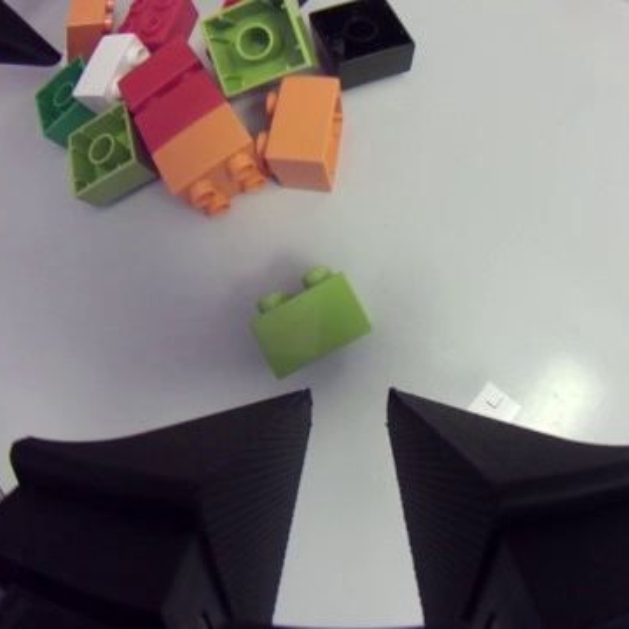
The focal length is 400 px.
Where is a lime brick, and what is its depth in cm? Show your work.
Pixel: (310, 324)
Edges: (259, 346), (354, 293)
Span in the image = sqrt((354 - 259)**2 + (346 - 293)**2) = 109 px
Physical span ~ 3.1 cm
Depth = focal length * physical span / span in the image = 400 * 3.1 / 109 = 11.4 cm
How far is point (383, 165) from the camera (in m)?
0.146
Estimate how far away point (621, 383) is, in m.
0.140
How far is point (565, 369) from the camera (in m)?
0.141
